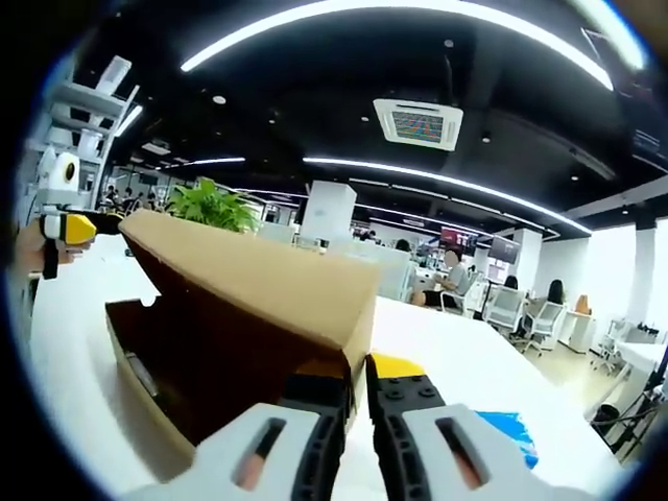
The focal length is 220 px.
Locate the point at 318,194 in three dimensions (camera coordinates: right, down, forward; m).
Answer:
(-0.822, -1.533, 5.429)

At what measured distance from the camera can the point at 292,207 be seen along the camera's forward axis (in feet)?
17.059

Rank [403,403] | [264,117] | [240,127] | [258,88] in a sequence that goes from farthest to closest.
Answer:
[240,127] → [264,117] → [258,88] → [403,403]

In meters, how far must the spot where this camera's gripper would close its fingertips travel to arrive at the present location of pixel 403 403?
0.066

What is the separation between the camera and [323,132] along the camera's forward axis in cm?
315.7

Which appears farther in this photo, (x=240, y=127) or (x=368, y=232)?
(x=368, y=232)

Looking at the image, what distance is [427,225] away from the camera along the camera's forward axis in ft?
15.697

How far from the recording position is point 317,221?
17.443 feet

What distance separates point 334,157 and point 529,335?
15.755 ft

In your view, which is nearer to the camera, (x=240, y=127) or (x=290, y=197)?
(x=240, y=127)

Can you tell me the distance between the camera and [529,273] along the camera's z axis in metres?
4.138

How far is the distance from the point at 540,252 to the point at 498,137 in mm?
3809

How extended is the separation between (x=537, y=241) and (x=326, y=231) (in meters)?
5.487

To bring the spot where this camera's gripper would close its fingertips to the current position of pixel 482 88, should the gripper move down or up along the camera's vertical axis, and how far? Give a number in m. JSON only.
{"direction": "up", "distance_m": 1.729}

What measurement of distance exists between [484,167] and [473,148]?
55.4cm

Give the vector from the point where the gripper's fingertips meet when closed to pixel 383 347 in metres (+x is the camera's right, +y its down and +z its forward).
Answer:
(0.065, 0.163, 0.358)

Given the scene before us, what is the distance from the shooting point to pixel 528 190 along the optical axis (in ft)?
9.788

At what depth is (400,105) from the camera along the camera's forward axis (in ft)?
6.341

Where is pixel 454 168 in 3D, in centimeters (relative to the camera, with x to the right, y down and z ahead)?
(179.9, -150.2, 332.4)

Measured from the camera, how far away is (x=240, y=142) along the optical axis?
146.58 inches

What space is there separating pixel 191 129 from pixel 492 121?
5.186m

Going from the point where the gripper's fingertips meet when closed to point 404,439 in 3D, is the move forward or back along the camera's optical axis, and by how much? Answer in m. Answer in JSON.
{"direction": "back", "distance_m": 0.083}

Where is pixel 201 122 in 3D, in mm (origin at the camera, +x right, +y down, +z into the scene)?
(-2811, -2491, 2858)

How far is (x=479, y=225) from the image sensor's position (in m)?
4.833

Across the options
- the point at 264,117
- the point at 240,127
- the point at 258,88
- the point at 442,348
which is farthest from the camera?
the point at 240,127

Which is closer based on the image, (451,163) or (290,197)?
(451,163)

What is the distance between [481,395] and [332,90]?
2.908m
